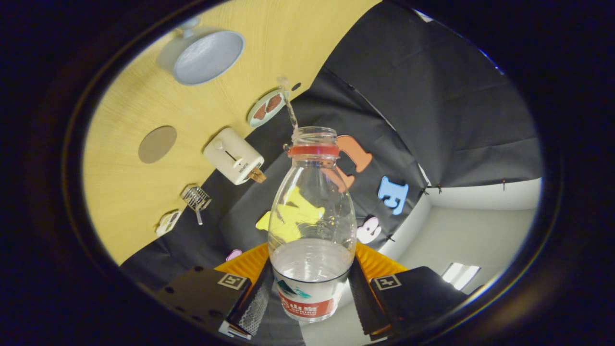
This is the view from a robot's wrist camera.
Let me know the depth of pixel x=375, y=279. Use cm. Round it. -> ~6 cm.
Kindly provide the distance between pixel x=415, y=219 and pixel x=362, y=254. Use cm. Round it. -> ~187 cm.
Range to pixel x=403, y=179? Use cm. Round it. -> ~116 cm.
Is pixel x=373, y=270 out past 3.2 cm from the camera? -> Yes.
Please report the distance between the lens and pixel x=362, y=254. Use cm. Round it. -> ~10 cm.
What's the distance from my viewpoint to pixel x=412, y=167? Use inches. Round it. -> ~46 in.
